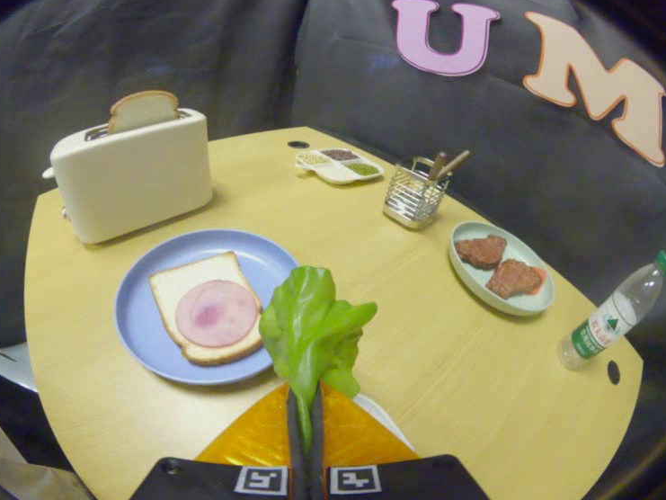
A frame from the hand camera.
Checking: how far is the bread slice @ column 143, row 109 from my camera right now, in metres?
Relative to the camera, the bread slice @ column 143, row 109 sits at a depth of 0.259 metres.
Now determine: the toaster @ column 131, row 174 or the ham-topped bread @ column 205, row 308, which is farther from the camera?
From the camera's viewpoint, the farther of the toaster @ column 131, row 174 and the ham-topped bread @ column 205, row 308 is the toaster.
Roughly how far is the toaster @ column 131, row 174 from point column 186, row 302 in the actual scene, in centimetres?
In the real scene, the toaster @ column 131, row 174 and point column 186, row 302 are separated by 20.5 centimetres, point to point.
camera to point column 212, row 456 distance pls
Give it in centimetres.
The camera sees point column 212, row 456 at a depth of 6.7 centimetres.
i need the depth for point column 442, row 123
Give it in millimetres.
Measured from the camera, point column 442, row 123 is 604 millimetres away.
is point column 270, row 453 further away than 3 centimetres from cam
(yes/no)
Yes
